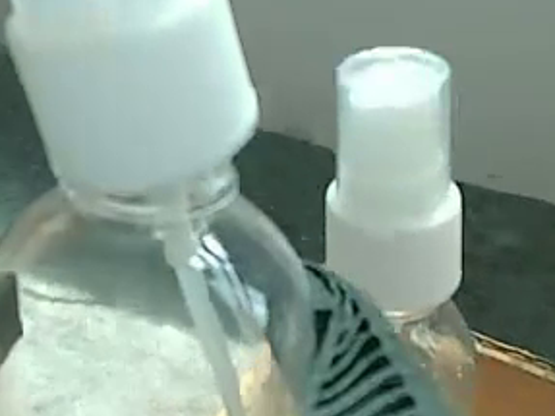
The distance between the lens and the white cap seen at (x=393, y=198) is 5.3 in.
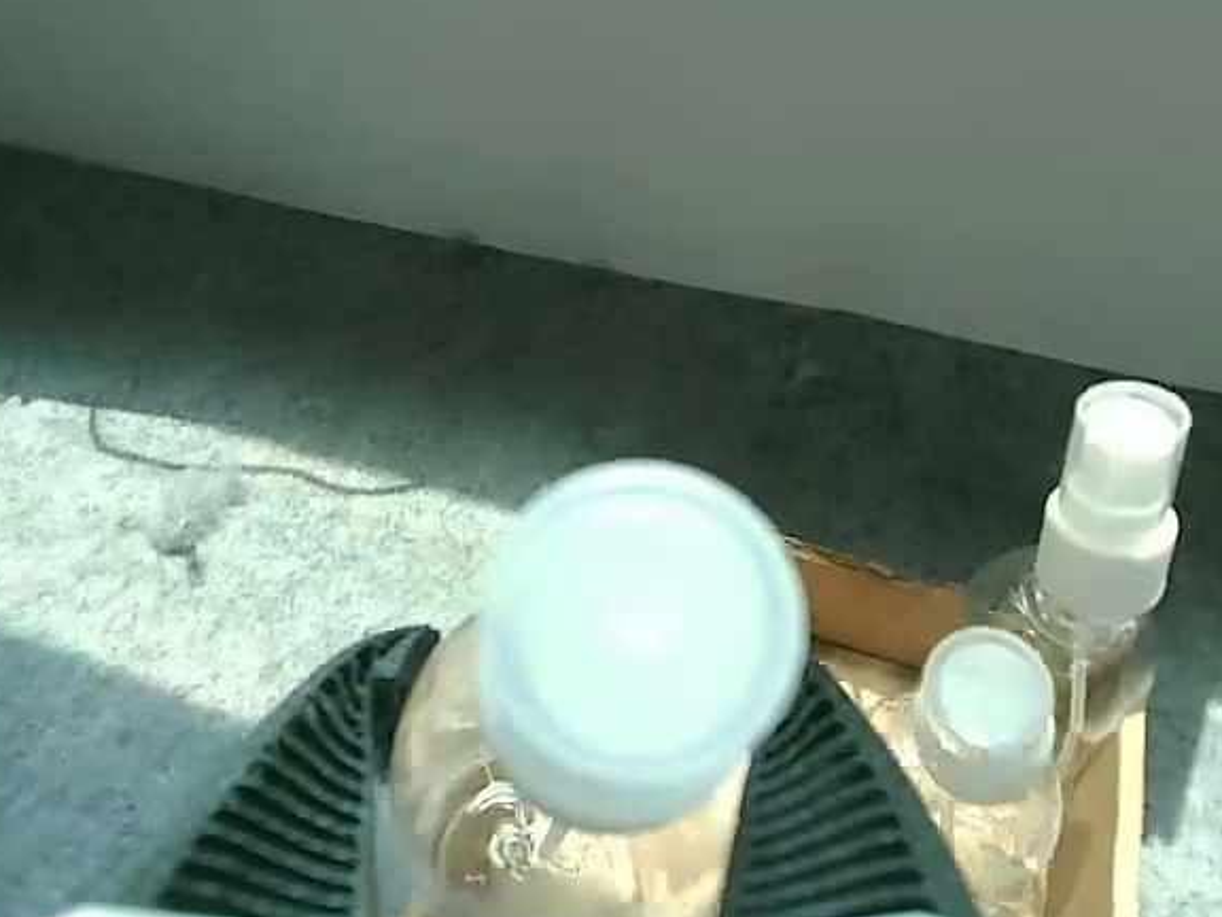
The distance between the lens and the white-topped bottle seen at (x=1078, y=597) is 7.2 in.
